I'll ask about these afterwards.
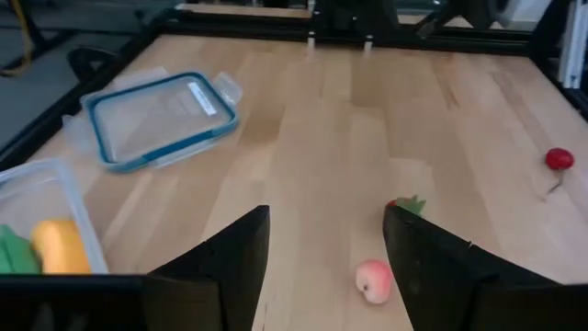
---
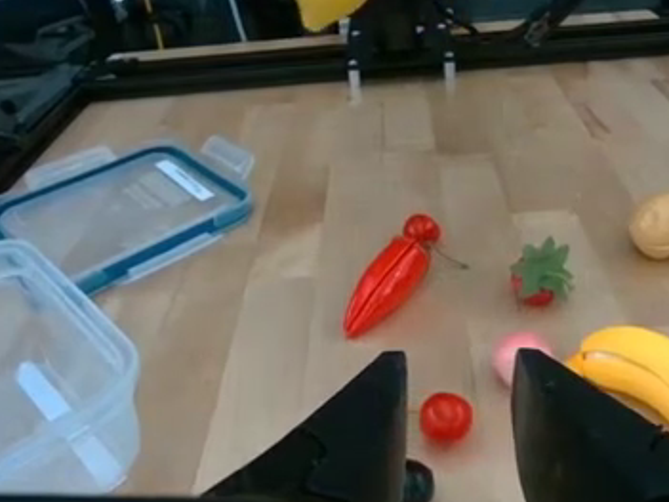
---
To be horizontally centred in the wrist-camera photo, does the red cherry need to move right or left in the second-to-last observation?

Left.

